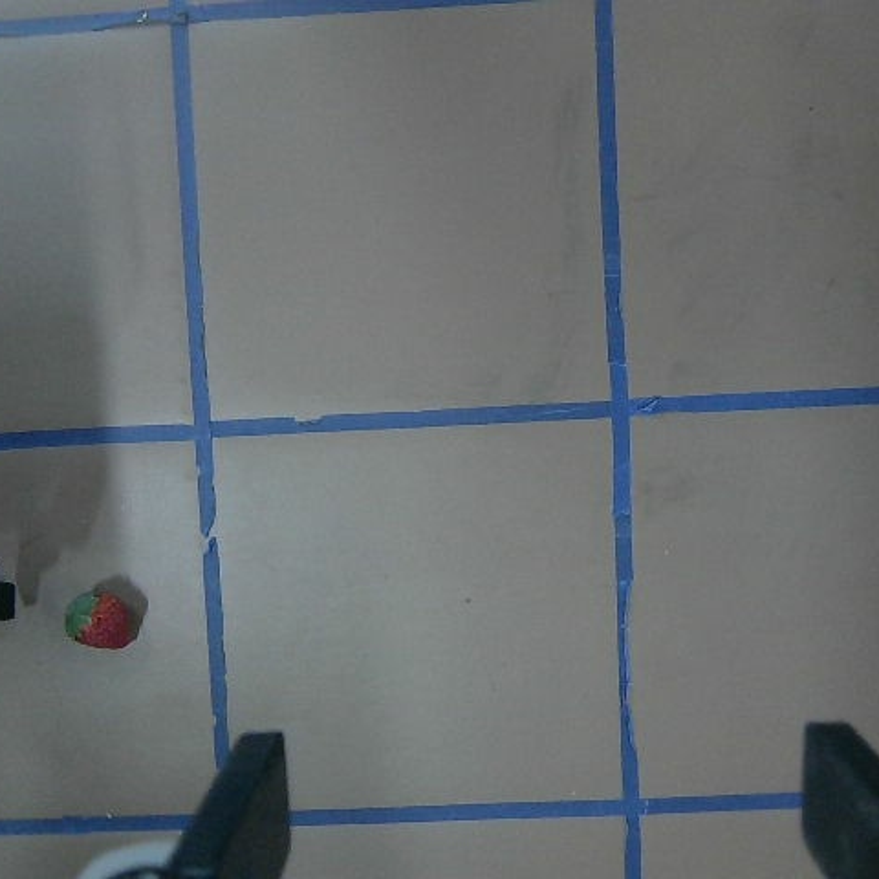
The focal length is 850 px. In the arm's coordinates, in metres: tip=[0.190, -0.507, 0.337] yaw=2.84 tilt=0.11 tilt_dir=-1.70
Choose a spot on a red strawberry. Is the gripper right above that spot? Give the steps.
Red strawberry: at (99, 621)
Where the gripper would land: (513, 542)
Gap right in the picture ≈ -0.233 m
Gap up in the picture ≈ -0.038 m
Picture right, in the arm's axes = (cos(yaw), sin(yaw)) = (cos(2.84), sin(2.84)) = (-0.955, 0.297)
Picture up, in the arm's axes = (-sin(yaw), cos(yaw)) = (-0.297, -0.955)
Move = gap right × picture right + gap up × picture up = -0.233 × (-0.955, 0.297) + (-0.038) × (-0.297, -0.955) = (0.234, -0.033) m
Goal = tip + move = (0.190, -0.507) + (0.234, -0.033) = (0.424, -0.540) m
Length of the move = √(0.234² + (-0.033)²) = 0.236 m
Lined up (within 0.02 m)? 0.236 ≥ 0.02, so no
